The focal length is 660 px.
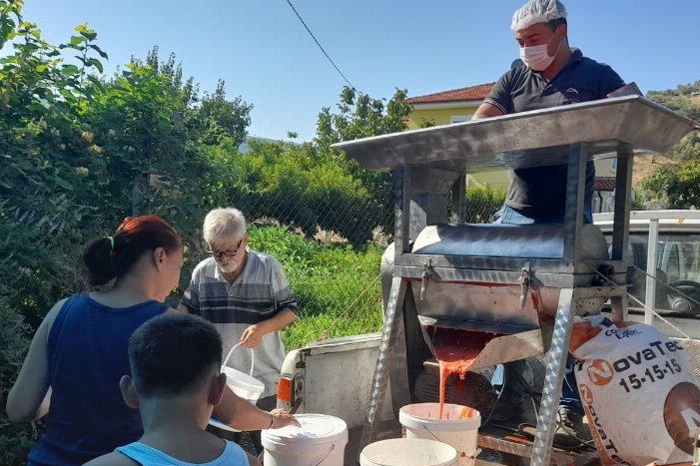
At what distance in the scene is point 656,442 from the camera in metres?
2.50

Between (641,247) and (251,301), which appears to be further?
(641,247)

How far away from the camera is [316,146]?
2196 cm

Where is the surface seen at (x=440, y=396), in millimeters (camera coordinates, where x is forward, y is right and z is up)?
(3084, 425, -766)

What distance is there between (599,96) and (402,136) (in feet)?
3.69

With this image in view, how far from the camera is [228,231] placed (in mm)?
3930

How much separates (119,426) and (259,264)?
1988 millimetres

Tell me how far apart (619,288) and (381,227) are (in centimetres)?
992

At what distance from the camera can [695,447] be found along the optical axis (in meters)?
1.91

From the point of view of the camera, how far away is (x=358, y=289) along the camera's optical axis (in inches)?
367

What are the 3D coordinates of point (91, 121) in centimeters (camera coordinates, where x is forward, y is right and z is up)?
(482, -190, 82)

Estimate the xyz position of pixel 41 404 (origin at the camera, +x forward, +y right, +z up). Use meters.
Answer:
(2.27, -1.07, -0.60)

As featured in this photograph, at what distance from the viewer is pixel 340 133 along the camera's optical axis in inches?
854

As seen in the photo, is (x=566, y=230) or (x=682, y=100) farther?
(x=682, y=100)

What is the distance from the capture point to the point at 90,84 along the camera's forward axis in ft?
15.9

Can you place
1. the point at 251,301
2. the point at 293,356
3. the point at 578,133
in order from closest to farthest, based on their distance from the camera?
the point at 578,133
the point at 293,356
the point at 251,301

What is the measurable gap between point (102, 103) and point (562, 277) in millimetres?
3638

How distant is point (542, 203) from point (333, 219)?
9171 mm

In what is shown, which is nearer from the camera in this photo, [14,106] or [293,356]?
[293,356]

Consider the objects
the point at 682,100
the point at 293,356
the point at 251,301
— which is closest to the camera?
the point at 293,356

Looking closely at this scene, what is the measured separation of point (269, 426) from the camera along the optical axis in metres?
2.54

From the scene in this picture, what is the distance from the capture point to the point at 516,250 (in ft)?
9.75

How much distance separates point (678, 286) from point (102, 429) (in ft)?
13.7
